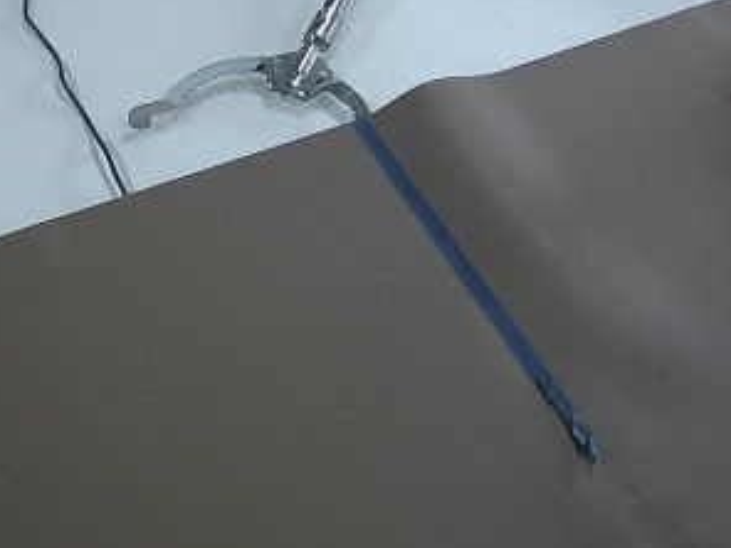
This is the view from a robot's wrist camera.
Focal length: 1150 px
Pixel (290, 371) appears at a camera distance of 560 millimetres.
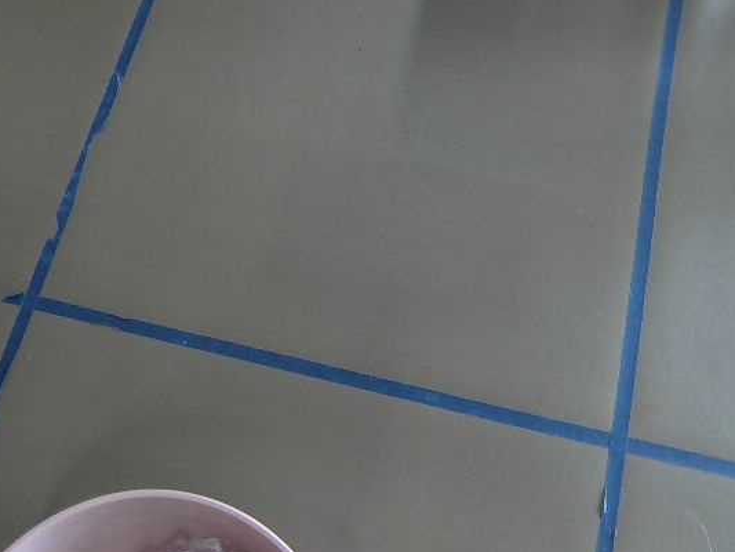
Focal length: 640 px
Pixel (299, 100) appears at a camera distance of 469 millimetres.
